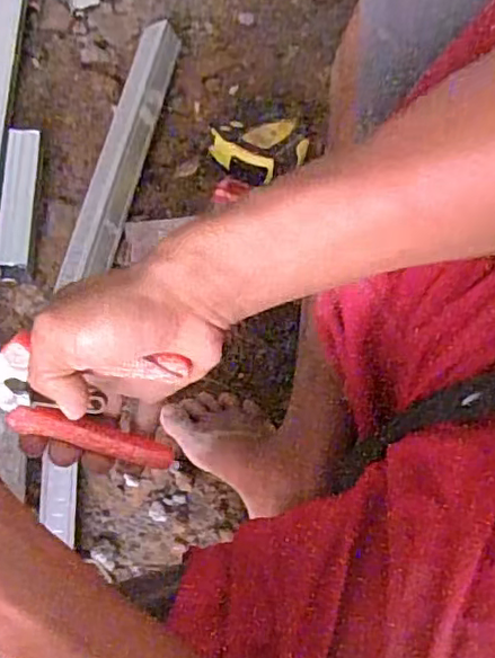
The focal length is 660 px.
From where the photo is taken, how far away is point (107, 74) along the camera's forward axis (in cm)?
90.8

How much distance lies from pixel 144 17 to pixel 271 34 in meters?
0.166

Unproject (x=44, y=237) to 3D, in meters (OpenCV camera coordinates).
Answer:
(-0.235, -0.101, 0.773)

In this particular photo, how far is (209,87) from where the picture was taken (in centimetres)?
89.7

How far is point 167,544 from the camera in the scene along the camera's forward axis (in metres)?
0.621

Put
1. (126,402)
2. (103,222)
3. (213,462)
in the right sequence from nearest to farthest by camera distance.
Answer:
(126,402), (213,462), (103,222)

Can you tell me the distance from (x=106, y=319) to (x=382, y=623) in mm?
206

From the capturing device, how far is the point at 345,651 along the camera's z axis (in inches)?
12.55

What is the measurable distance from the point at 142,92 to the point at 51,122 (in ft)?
0.377

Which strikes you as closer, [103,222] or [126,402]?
[126,402]

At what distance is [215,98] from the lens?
0.899m

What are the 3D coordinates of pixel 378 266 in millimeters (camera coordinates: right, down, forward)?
(57, -25, 314)

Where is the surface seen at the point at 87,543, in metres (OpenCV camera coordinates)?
(-0.157, 0.210, 0.608)

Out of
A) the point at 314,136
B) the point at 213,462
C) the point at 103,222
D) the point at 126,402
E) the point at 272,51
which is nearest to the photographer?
the point at 126,402

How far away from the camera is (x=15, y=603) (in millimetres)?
261

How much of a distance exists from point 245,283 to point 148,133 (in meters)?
0.569

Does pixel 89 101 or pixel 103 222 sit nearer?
pixel 103 222

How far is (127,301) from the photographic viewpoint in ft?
0.984

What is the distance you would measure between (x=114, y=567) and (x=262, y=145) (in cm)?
50.1

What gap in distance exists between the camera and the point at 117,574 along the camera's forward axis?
1.986 feet

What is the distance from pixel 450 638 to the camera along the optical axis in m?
0.318

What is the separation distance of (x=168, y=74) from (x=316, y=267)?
2.090ft

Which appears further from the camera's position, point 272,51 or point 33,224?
point 272,51
